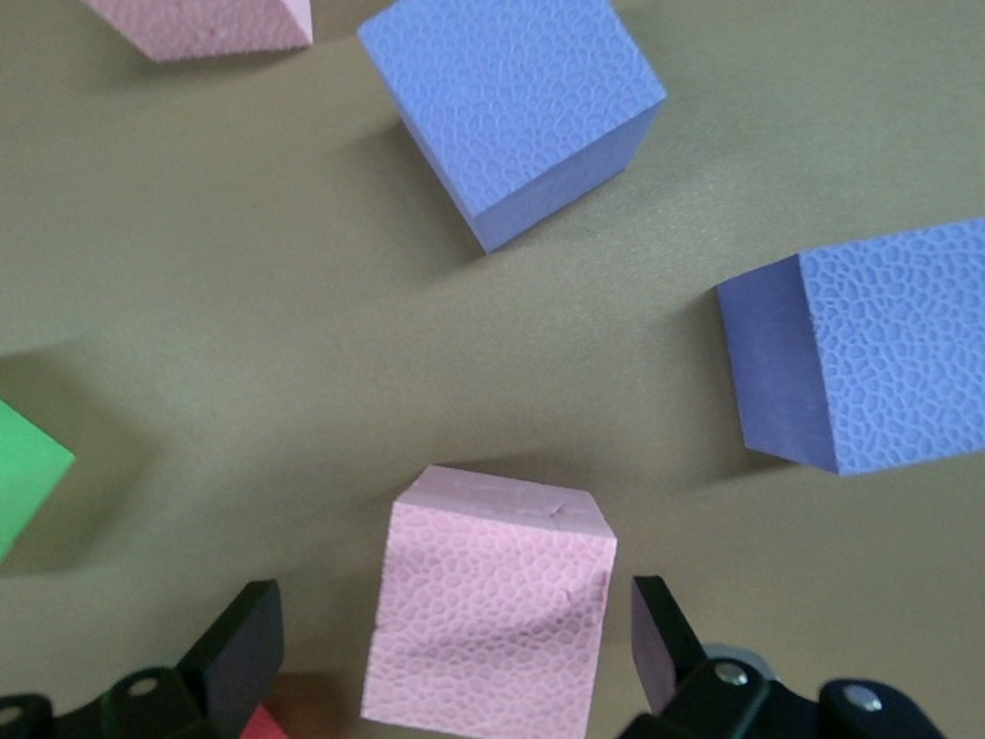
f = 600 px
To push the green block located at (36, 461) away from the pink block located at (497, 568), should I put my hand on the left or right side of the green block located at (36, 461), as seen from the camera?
Right
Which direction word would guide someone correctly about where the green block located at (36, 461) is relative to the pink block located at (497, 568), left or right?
Left
